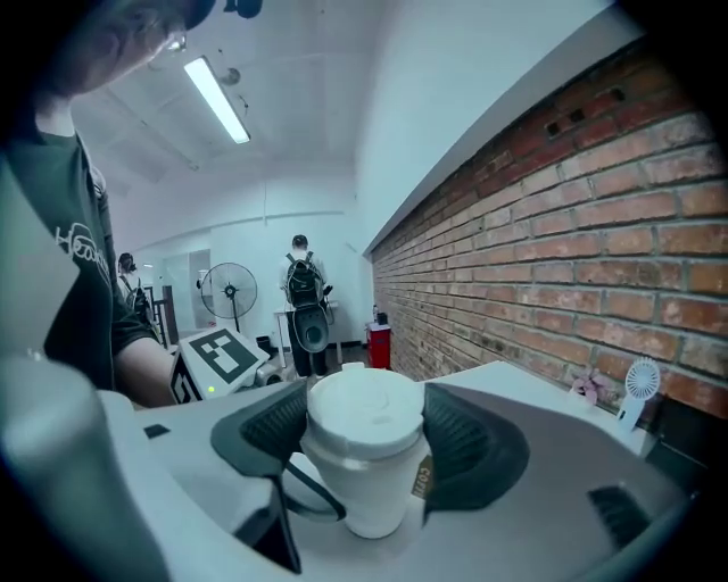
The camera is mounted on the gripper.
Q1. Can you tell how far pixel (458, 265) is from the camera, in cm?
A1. The camera is 65.3 cm from pixel (458, 265).

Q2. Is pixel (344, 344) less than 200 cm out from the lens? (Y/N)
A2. N

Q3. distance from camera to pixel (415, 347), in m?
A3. It's roughly 1.123 m from the lens.

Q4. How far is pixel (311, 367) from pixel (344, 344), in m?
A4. About 0.814 m.

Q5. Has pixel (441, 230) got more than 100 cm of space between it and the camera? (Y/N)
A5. N

